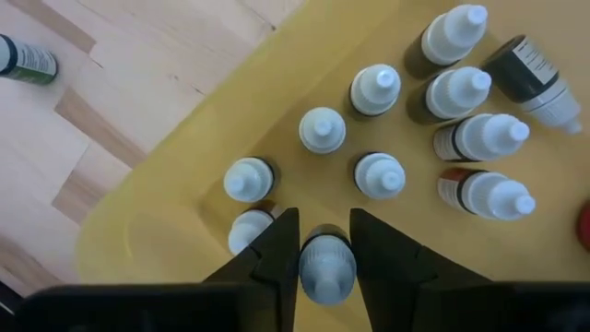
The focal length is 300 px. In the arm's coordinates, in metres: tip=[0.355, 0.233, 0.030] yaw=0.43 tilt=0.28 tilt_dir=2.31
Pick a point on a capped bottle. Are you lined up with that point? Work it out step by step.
Capped bottle: pixel (327, 264)
Where the gripper would land: (324, 218)
Offset right in the picture ≈ 0.001 m
Offset up in the picture ≈ -0.006 m
Picture right, in the arm's axes = (cos(yaw), sin(yaw)) = (cos(0.43), sin(0.43)) = (0.909, 0.417)
Picture up, in the arm's axes = (-sin(yaw), cos(yaw)) = (-0.417, 0.909)
Move = offset right × picture right + offset up × picture up = 0.001 × (0.909, 0.417) + (-0.006) × (-0.417, 0.909) = (0.003, -0.005) m
Target = tip + move = (0.355, 0.233) + (0.003, -0.005) = (0.358, 0.228) m
Distance to move = √(0.003² + (-0.005)²) = 0.006 m
Lined up (within 0.02 m)? 0.006 < 0.02, so yes
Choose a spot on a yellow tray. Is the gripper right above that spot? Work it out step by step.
Yellow tray: pixel (184, 199)
Where the gripper would land: (324, 218)
Offset right in the picture ≈ -0.072 m
Offset up in the picture ≈ -0.003 m
Picture right, in the arm's axes = (cos(yaw), sin(yaw)) = (cos(0.43), sin(0.43)) = (0.909, 0.417)
Picture up, in the arm's axes = (-sin(yaw), cos(yaw)) = (-0.417, 0.909)
Move = offset right × picture right + offset up × picture up = -0.072 × (0.909, 0.417) + (-0.003) × (-0.417, 0.909) = (-0.064, -0.033) m
Target = tip + move = (0.355, 0.233) + (-0.064, -0.033) = (0.291, 0.200) m
Distance to move = √((-0.064)² + (-0.033)²) = 0.072 m
Lined up (within 0.02 m)? 0.072 ≥ 0.02, so no
